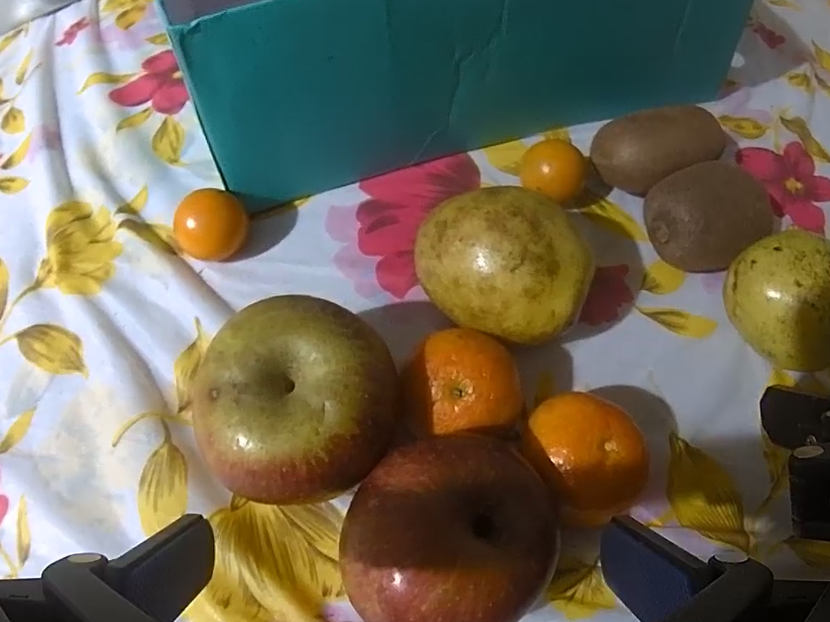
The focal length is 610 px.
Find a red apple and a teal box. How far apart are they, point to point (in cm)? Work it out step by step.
Red apple: pixel (450, 529), depth ≈ 16.0 cm
Teal box: pixel (368, 6), depth ≈ 18.6 cm
Offset across the image ≈ 17.2 cm
Depth offset = 18.6 - 16.0 = 2.6 cm
Total distance = √(offset across the image² + depth offset²) = √(17.2² + 2.6²) = 17.4 cm
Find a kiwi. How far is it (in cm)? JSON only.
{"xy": [704, 212], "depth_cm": 22.4}
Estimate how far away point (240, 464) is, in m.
0.173
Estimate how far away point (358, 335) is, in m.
0.186
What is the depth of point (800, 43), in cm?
33.3
